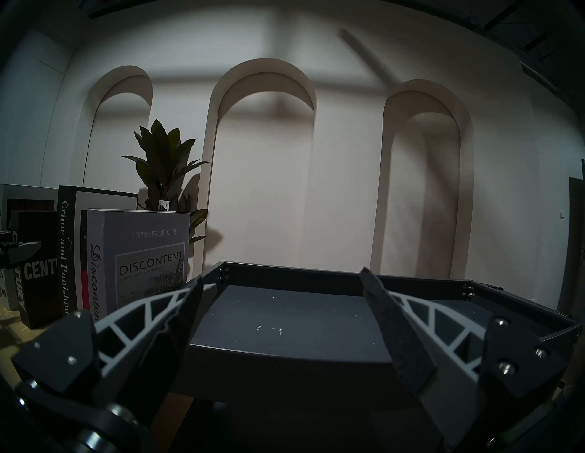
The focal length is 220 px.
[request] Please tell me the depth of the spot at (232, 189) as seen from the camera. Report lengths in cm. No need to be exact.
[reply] Roughly 178 centimetres.
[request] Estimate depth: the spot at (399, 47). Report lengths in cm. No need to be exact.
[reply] Roughly 152 centimetres from the viewpoint.
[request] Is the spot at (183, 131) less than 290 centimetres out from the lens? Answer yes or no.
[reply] Yes.
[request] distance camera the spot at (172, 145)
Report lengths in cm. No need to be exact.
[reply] About 133 centimetres.
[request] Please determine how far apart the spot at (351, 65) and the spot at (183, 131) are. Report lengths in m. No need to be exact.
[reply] Roughly 1.36 metres.
